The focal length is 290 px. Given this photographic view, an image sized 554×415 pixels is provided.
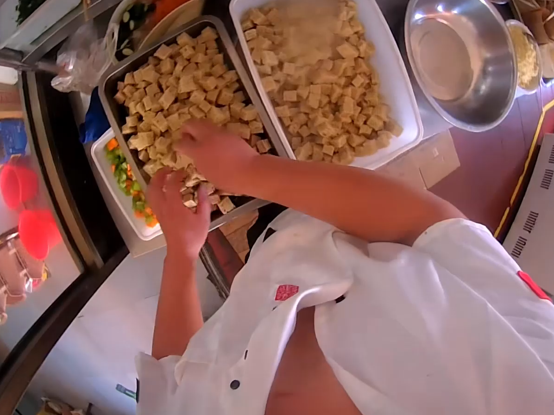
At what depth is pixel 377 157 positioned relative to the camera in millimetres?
513

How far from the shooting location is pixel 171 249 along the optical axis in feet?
1.510

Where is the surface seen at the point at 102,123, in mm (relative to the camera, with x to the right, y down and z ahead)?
(-428, -182, 568)

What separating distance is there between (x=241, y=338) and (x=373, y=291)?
0.141m

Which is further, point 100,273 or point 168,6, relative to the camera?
point 100,273

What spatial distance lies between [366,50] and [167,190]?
45.7cm

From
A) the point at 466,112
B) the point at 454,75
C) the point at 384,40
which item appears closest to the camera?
the point at 384,40

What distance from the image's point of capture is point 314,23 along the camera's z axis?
432 mm

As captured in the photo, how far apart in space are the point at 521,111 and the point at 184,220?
8.470 ft

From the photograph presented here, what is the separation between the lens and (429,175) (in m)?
1.556

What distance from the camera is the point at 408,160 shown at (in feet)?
5.002

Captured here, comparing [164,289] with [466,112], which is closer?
[164,289]

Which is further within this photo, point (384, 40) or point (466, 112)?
point (466, 112)

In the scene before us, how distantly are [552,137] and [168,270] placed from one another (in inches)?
108.86

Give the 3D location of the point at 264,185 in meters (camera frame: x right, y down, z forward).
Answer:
(-0.017, -0.029, 0.383)

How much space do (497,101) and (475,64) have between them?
14.9cm

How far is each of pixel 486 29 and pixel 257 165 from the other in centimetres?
71.1

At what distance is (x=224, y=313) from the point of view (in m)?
0.321

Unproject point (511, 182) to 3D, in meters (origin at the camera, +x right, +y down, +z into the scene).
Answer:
(1.927, -0.137, 1.756)

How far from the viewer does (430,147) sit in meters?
1.501

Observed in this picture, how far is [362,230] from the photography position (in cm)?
33.5

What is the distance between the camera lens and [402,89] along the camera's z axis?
0.472 m

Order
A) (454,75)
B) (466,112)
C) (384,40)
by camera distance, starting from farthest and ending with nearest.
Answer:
1. (454,75)
2. (466,112)
3. (384,40)
